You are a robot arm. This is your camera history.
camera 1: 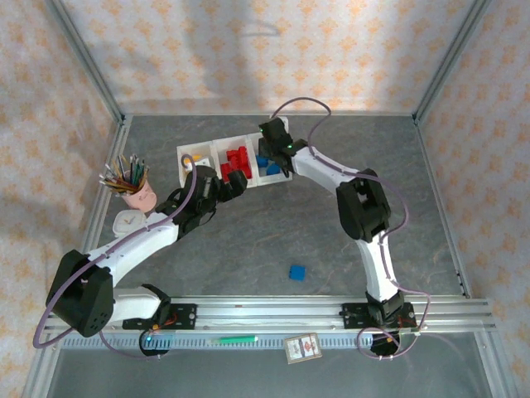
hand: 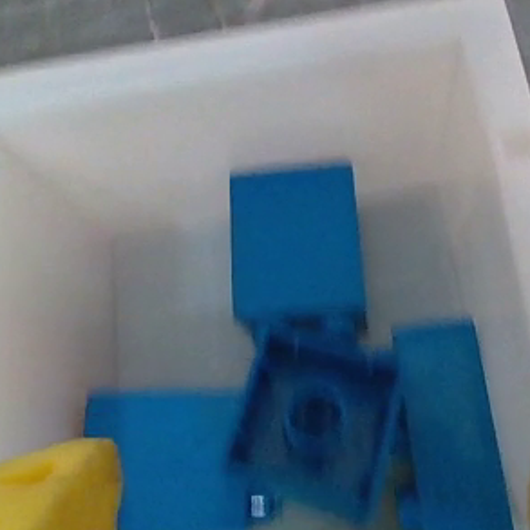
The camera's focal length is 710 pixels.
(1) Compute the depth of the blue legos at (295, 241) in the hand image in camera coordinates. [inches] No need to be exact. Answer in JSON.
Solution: {"estimate_in": 7}
